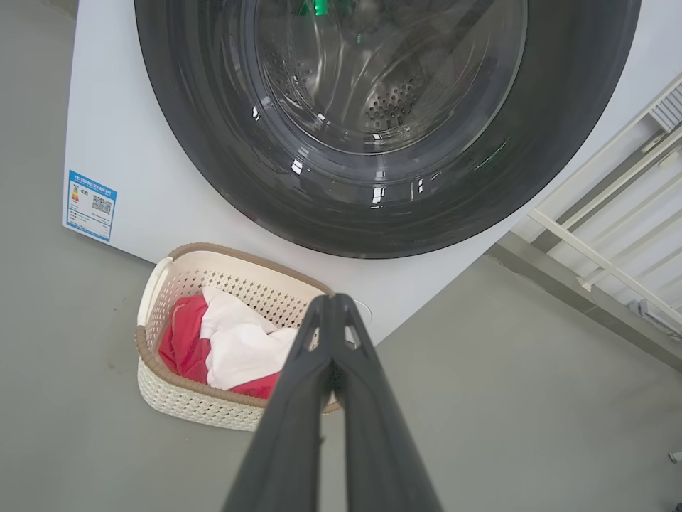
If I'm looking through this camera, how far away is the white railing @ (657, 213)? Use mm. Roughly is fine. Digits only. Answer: 1602
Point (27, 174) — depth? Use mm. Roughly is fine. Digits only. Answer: 535
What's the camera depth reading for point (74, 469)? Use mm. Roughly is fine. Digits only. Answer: 361
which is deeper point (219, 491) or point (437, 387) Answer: point (437, 387)
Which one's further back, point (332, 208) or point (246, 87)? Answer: point (332, 208)
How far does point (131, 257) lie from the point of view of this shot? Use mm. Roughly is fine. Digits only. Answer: 574
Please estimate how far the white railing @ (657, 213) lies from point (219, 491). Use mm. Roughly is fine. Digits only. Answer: 2085
